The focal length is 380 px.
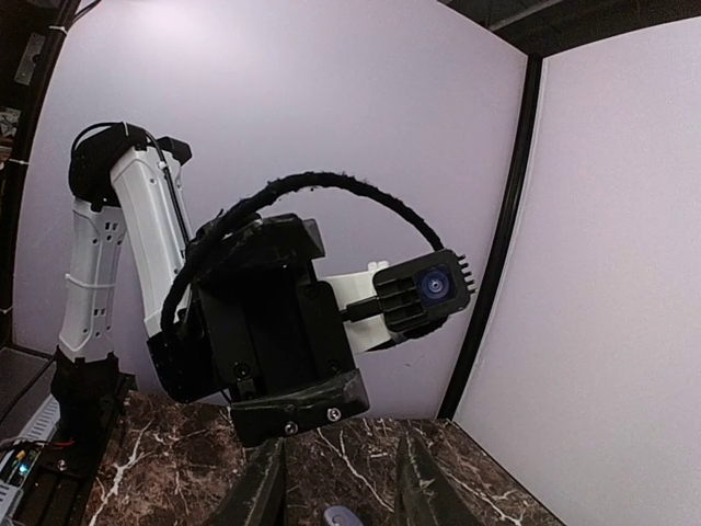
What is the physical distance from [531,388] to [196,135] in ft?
2.624

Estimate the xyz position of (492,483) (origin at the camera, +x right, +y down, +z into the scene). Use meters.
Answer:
(0.278, 0.401, 0.568)

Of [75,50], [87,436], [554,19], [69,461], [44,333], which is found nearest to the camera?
[69,461]

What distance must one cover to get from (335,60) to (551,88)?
53.8 cm

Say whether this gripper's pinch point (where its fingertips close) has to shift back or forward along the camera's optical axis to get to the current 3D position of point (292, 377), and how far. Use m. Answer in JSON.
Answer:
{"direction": "forward", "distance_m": 0.078}

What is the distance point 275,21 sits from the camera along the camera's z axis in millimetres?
601

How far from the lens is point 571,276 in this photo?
640 mm

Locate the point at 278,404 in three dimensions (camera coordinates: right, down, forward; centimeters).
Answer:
(-2.5, 5.8, 14.7)

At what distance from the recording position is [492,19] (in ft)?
8.461

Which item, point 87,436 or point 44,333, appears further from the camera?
point 44,333

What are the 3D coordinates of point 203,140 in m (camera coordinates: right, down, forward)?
(-0.241, -0.216, 0.607)

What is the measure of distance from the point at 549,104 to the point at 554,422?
71.0 cm

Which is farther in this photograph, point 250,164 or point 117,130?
point 250,164

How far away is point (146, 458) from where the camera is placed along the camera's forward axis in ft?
1.427

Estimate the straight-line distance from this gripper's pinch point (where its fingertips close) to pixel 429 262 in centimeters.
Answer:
12.8

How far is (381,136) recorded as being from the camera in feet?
2.334

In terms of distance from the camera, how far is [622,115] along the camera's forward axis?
21.77 inches

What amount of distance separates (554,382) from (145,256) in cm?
70.1

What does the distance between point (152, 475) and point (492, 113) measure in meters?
0.958

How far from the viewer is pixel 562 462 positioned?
1.760ft

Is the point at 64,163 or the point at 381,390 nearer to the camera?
the point at 64,163

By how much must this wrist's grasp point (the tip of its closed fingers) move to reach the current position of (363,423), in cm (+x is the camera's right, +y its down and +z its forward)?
(4.7, 27.3, 62.6)

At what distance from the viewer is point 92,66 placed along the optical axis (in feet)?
1.674

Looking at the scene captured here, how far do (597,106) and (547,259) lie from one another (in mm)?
350

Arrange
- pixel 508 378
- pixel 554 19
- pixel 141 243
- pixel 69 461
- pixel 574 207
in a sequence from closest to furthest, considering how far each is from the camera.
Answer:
pixel 141 243 → pixel 69 461 → pixel 574 207 → pixel 508 378 → pixel 554 19

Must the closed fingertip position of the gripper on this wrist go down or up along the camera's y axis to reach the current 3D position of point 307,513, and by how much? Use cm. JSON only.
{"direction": "down", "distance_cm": 28.4}

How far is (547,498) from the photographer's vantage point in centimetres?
53.2
